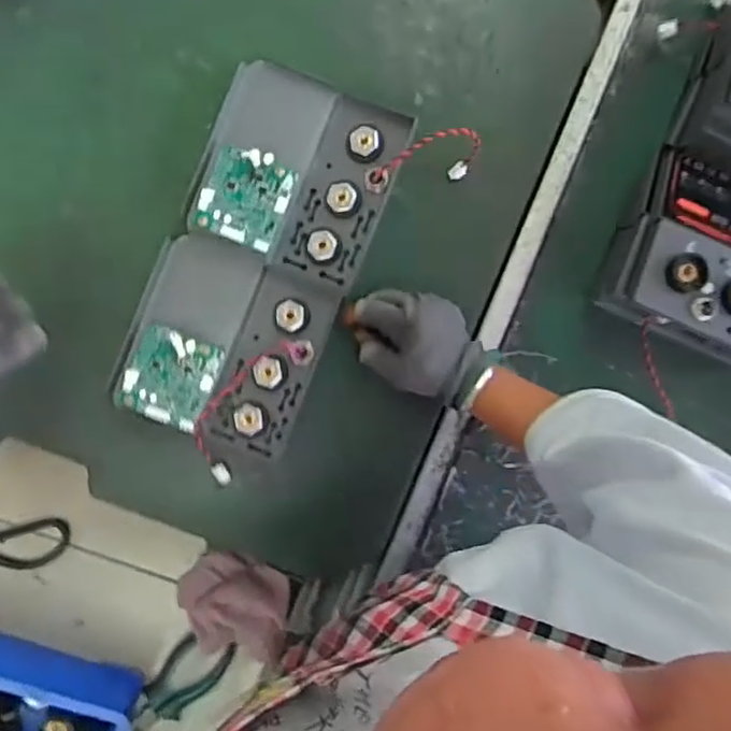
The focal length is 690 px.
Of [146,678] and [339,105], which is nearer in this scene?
[339,105]

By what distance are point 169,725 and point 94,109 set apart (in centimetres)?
57.0

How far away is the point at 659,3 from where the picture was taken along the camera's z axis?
623mm

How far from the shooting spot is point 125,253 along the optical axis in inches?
23.03

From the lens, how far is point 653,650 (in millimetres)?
268

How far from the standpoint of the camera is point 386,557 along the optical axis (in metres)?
0.623

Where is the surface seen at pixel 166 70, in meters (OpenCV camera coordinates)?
(-0.164, -0.243, 0.571)

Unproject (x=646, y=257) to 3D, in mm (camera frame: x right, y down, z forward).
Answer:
(221, -85, 545)

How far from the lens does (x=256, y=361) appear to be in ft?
1.884

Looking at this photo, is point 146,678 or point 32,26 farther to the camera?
point 146,678

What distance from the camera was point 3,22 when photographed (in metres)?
0.541

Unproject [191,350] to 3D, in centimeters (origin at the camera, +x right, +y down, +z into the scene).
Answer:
(-13.6, -1.1, 54.5)

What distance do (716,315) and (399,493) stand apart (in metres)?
0.299

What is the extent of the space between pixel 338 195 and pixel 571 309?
23.8 cm

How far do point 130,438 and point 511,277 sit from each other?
1.191 ft

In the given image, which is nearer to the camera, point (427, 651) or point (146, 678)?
point (427, 651)

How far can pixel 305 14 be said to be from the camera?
23.48 inches

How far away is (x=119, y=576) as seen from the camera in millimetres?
678

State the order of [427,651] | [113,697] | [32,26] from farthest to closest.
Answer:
1. [113,697]
2. [32,26]
3. [427,651]

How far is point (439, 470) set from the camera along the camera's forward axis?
2.052ft

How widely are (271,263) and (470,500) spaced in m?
0.275

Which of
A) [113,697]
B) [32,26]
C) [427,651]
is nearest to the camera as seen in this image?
[427,651]

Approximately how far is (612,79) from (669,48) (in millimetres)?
67
